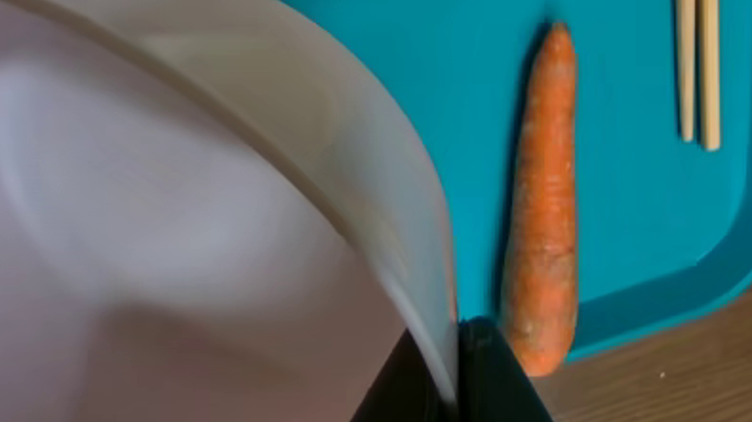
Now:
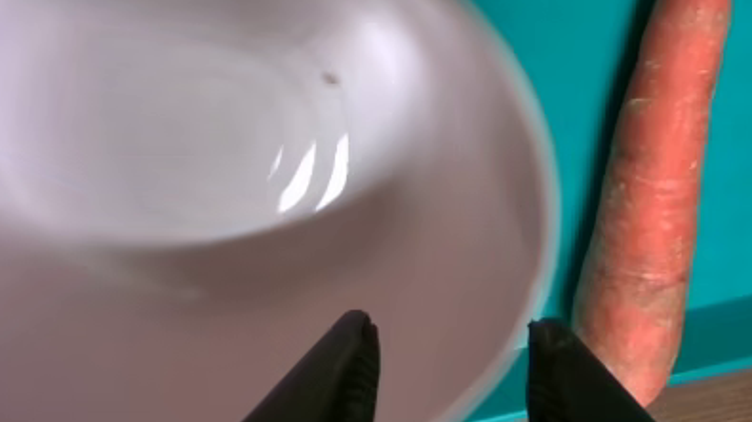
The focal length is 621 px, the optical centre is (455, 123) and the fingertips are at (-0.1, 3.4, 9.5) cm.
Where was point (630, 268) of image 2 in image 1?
[536, 243]
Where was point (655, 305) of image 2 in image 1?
[555, 269]
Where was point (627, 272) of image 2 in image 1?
[534, 247]
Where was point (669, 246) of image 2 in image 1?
[559, 224]
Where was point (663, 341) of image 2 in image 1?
[564, 298]
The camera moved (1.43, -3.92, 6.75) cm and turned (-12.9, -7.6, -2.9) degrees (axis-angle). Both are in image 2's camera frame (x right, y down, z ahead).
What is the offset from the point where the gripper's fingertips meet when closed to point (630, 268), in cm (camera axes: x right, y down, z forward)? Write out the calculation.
In image 1: (536, 243)
Lens distortion: small
Corrected for the turn = (536, 243) rotated by (12.9, 7.6, 2.9) degrees = (617, 109)
Disparity in y = 109 - 268 = -159 px
Pixels from centre = 109 - 123 = -14 px
Depth = (focal length * move down - pixels from centre * move ahead) / disparity = (621 * (-3.92) - (-14) * 6.75) / (-159) = (-2434.32 - (-94.5)) / (-159) = -2339.82 / (-159) = 14.7 cm
Right of the camera = (x - centre x) * depth / focal length = (630 - 455) * 14.7 / 621 = 4.1 cm
Down from the camera = (y - centre y) * depth / focal length = (268 - 123) * 14.7 / 621 = 3.4 cm
From the fingertips = (right, down, depth) - fingertips = (4.1, 3.4, 14.7) - (-0.1, 3.4, 9.5) = (4.2, 0.0, 5.2) cm
Between the fingers? no
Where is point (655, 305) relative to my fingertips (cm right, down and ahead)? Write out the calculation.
In image 1: (555, 269)
Lens distortion: small
Corrected for the turn = (555, 269) rotated by (12.9, 7.6, 2.9) degrees = (634, 136)
Disparity in y = 136 - 305 = -169 px
Pixels from centre = 136 - 123 = 13 px
Depth = (focal length * move down - pixels from centre * move ahead) / disparity = (621 * (-3.92) - 13 * 6.75) / (-169) = (-2434.32 - 87.75) / (-169) = -2522.07 / (-169) = 14.9 cm
Right of the camera = (x - centre x) * depth / focal length = (655 - 455) * 14.9 / 621 = 4.8 cm
Down from the camera = (y - centre y) * depth / focal length = (305 - 123) * 14.9 / 621 = 4.4 cm
From the fingertips = (right, down, depth) - fingertips = (4.8, 4.4, 14.9) - (-0.1, 3.4, 9.5) = (4.9, 1.0, 5.4) cm
Between the fingers? no
